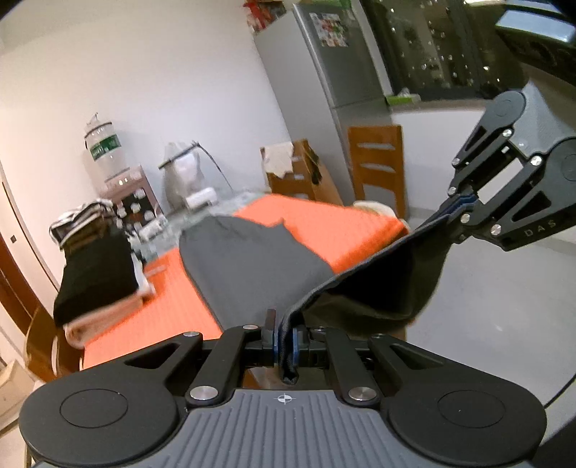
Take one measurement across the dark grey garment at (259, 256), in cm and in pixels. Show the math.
Real size ≈ 23.7 cm
Edge pixels: (201, 294), (292, 236)
Size in pixels = sqrt((292 - 201)^2 + (294 - 236)^2) = 108 px
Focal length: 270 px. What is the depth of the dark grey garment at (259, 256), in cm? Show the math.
Depth = focal length * real size / size in pixels = 270 * 23.7 / 108 = 59.2 cm
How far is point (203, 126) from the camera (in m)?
1.503
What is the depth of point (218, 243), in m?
0.723
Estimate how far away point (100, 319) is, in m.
0.555
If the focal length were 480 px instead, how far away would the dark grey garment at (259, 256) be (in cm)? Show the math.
Depth = focal length * real size / size in pixels = 480 * 23.7 / 108 = 105.3 cm
